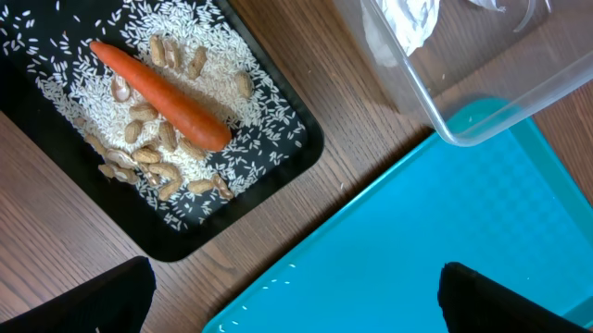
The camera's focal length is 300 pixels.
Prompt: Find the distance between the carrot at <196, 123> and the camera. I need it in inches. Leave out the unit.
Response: 9.7

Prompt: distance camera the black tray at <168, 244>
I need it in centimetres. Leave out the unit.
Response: 28.4

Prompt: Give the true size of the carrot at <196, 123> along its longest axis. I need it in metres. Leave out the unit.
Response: 0.131

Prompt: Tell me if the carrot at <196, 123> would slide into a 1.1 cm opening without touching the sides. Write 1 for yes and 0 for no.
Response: 0

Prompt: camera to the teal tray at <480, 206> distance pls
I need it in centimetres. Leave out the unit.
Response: 31.0

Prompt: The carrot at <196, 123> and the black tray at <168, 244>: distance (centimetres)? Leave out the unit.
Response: 12.2

